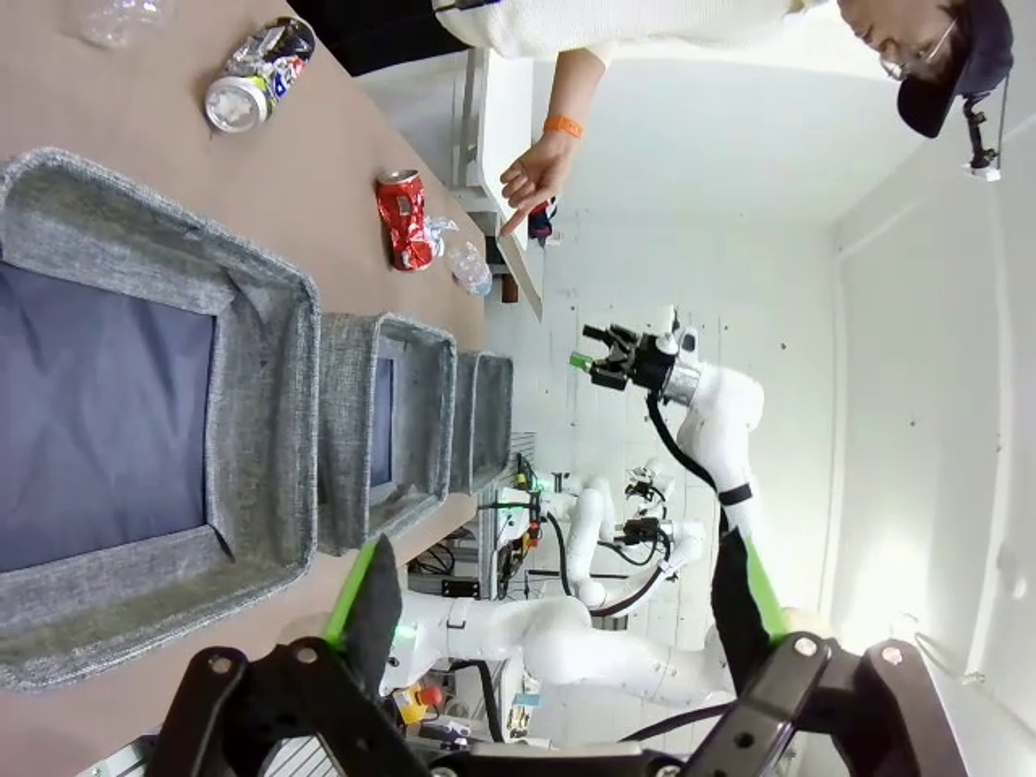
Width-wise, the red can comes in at 0.051 m.
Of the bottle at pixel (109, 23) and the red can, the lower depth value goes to the bottle.
